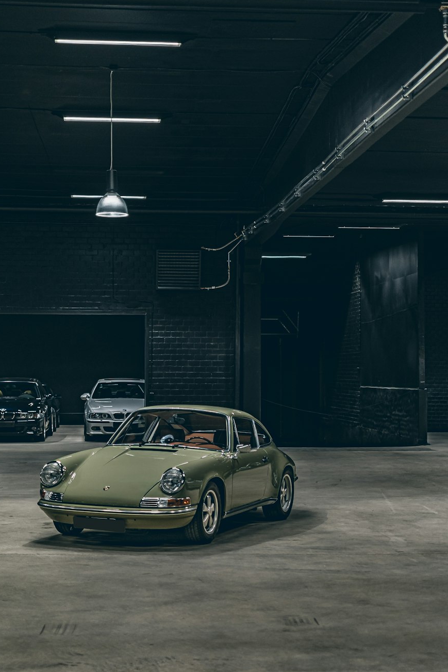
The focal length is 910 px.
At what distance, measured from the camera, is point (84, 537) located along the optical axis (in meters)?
8.40

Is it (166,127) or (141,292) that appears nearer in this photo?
(166,127)

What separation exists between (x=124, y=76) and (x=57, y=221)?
6.91m

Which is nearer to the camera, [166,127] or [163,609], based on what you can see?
[163,609]

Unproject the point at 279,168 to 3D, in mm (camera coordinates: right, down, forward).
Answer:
(855, -2589, 14123)

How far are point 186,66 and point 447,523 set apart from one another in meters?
5.50

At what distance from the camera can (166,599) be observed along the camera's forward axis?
19.8 ft

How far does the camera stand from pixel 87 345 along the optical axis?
29.1 meters

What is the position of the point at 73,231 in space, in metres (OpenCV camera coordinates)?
(-2.74, -1.89, 16.57)

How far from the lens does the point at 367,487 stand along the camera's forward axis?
12360 mm

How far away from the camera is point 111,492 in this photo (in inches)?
305

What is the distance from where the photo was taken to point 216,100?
1074cm

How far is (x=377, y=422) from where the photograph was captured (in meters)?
22.2

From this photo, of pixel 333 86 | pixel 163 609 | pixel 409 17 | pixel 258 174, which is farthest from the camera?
pixel 258 174

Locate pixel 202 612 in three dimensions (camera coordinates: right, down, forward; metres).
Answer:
(-0.13, 1.75, 5.72)

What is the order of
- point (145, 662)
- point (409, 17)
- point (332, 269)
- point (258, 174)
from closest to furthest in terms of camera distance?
point (145, 662) → point (409, 17) → point (258, 174) → point (332, 269)

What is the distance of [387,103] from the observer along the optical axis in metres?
8.51

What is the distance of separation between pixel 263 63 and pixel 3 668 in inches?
269

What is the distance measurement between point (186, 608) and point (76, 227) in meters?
11.6

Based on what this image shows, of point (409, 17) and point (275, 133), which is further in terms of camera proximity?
point (275, 133)

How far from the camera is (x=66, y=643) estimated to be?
5.02m

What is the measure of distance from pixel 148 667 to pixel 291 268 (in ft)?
72.4

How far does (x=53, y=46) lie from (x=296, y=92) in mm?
2875
